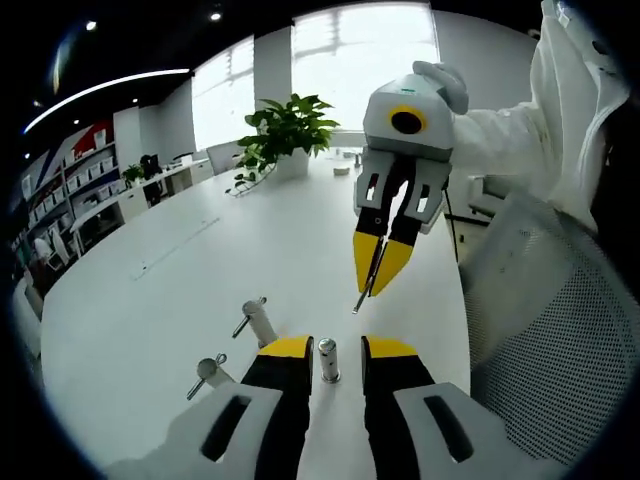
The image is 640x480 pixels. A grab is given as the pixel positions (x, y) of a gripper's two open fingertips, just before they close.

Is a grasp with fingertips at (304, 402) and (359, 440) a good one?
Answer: No

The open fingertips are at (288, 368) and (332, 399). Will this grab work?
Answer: No

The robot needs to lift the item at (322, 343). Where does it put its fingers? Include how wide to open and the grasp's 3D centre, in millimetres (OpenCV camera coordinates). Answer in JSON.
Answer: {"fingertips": [[308, 364], [349, 360]], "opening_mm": 35, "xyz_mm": [-5, 100, 159]}

